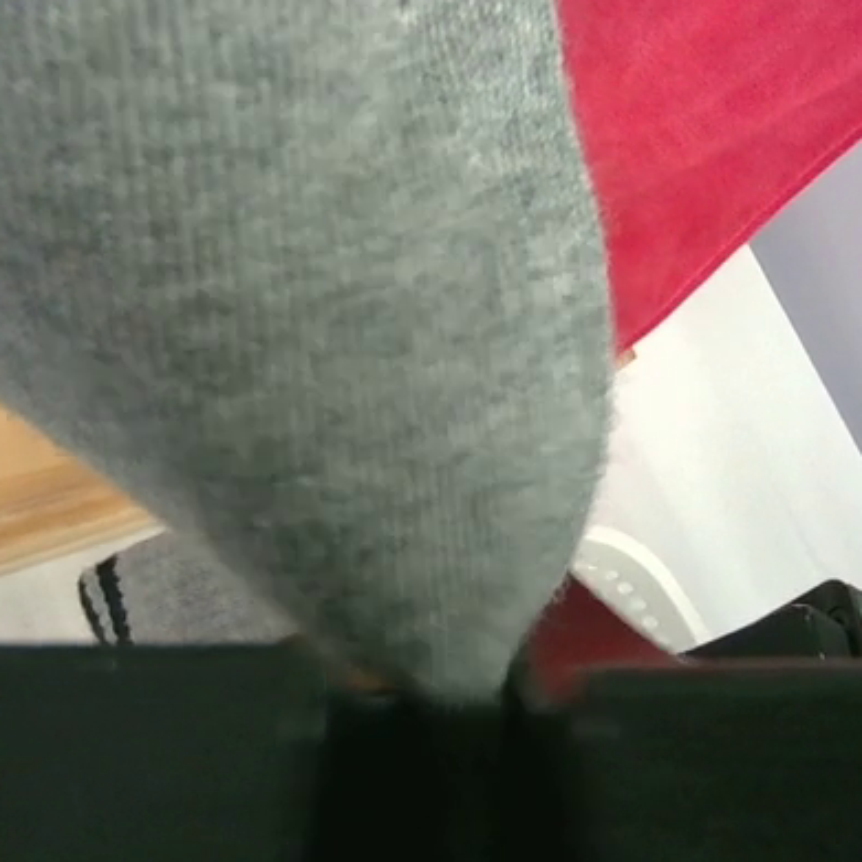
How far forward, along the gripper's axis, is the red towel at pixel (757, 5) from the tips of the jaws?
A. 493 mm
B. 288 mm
B
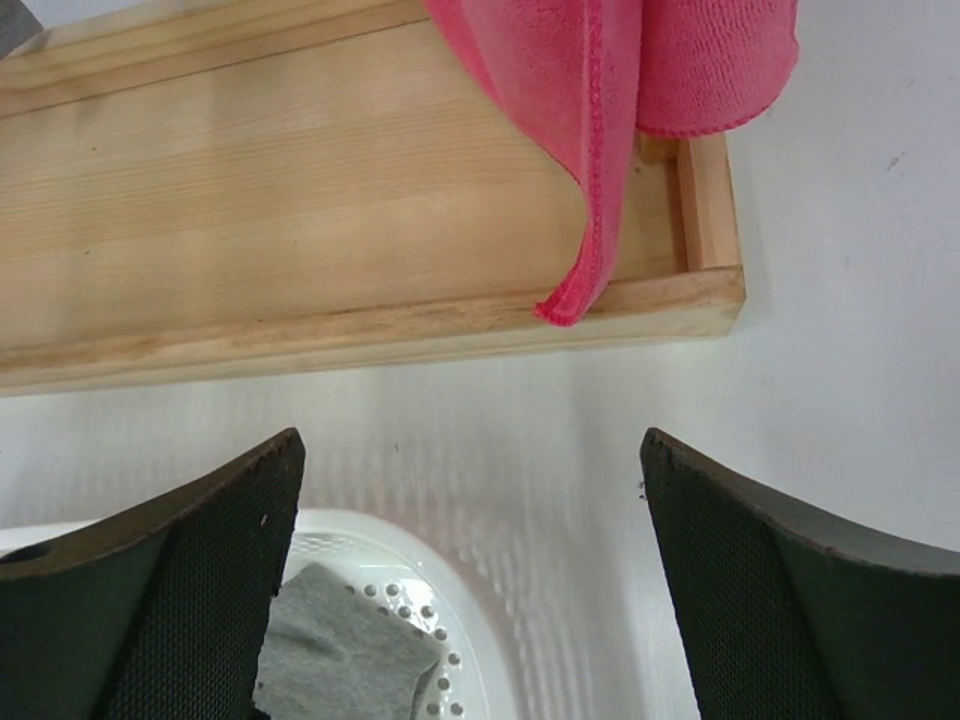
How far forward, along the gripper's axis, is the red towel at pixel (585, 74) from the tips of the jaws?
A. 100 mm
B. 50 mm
B
